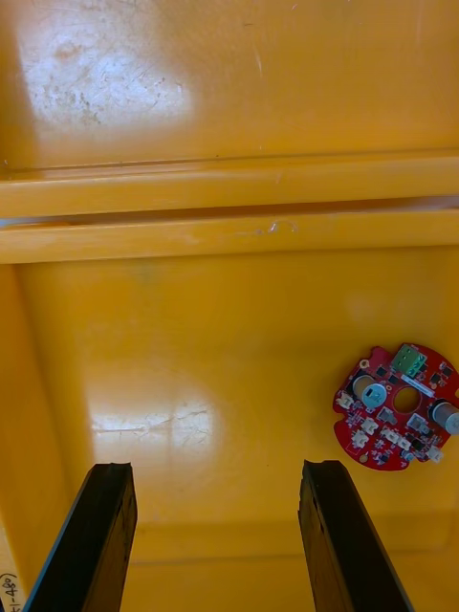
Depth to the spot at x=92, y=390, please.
Around 25.5 cm

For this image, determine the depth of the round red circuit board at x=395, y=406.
Around 25.6 cm

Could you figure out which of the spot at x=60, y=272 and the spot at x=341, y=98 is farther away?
The spot at x=60, y=272

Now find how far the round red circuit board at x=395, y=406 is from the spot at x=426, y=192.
Around 15.5 cm

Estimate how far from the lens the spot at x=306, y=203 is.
Around 16.5 cm

